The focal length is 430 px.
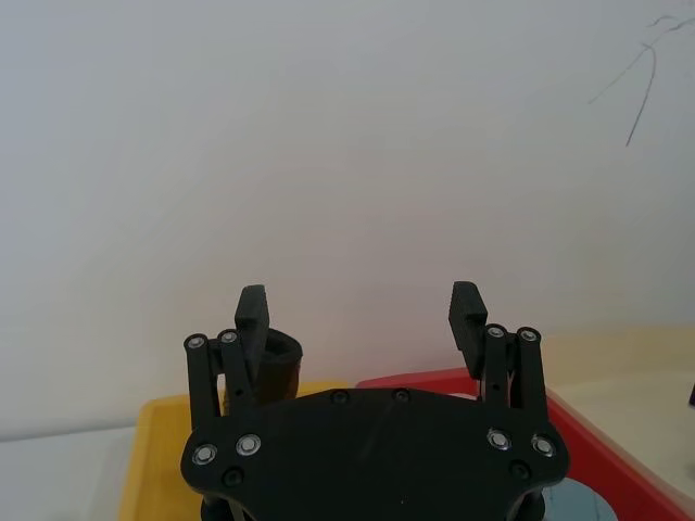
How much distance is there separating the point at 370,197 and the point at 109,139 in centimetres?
23.4

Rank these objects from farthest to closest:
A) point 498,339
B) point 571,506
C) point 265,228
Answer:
point 265,228, point 571,506, point 498,339

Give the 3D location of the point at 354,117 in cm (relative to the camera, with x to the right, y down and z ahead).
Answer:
(0.7, -13.3, 39.3)

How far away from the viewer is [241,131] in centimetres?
37.1

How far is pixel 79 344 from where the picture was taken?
0.41m

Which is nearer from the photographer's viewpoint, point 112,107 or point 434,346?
point 112,107

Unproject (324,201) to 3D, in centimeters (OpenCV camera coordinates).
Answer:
(-2.1, -5.8, 40.8)

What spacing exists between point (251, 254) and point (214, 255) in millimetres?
35

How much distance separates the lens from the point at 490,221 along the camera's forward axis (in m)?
0.48

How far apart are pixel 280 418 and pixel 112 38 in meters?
0.34

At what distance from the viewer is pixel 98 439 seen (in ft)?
1.45

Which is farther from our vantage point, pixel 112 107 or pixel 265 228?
pixel 265 228

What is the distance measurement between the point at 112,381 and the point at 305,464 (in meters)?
0.41

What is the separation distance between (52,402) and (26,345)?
7.0 centimetres

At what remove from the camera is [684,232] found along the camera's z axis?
1.862 feet

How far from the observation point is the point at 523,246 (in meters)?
0.51

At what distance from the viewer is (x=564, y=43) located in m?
0.42

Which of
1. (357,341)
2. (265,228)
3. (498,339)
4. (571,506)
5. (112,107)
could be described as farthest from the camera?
(357,341)

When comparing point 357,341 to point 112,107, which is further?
point 357,341

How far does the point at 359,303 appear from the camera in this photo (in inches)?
18.25

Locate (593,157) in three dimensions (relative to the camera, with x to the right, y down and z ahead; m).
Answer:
(0.280, -0.118, 0.481)

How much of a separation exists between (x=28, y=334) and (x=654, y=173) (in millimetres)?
706

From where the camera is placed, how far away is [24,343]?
0.40 meters
